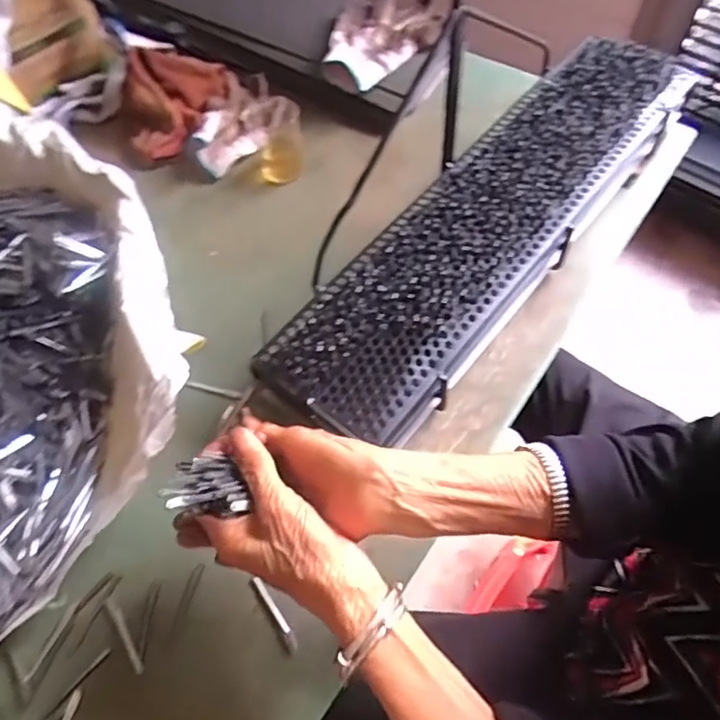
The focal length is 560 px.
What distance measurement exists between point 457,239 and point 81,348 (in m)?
0.399

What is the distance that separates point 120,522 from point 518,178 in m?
0.497

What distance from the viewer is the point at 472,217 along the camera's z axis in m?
0.543

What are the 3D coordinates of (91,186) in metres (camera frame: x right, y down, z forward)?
(-0.320, -0.207, 0.665)

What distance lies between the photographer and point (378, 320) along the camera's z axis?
493 millimetres

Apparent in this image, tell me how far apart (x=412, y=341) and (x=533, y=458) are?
6.06 inches

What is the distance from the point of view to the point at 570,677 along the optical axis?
1.380 feet

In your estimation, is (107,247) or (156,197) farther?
(156,197)

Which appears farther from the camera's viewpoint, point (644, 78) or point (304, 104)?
point (304, 104)

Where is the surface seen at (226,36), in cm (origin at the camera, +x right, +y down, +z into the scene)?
(-19.4, -47.0, 81.1)

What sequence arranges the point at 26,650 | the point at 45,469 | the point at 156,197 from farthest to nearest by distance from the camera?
1. the point at 156,197
2. the point at 45,469
3. the point at 26,650

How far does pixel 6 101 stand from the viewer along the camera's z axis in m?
0.674

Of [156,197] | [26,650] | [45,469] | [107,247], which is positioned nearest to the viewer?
[26,650]

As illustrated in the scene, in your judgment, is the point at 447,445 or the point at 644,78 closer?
the point at 447,445

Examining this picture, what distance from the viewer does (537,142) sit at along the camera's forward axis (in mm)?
590

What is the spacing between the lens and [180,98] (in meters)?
0.742

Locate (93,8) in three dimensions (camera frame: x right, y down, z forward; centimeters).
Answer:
(-34.8, -45.8, 72.8)

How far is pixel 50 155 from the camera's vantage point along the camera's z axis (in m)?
0.663

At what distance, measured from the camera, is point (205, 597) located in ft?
1.507

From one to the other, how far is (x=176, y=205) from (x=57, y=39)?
11.81 inches

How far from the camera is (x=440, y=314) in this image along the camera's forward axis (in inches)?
19.44

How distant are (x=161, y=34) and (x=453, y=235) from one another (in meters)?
0.521

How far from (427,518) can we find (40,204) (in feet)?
1.913
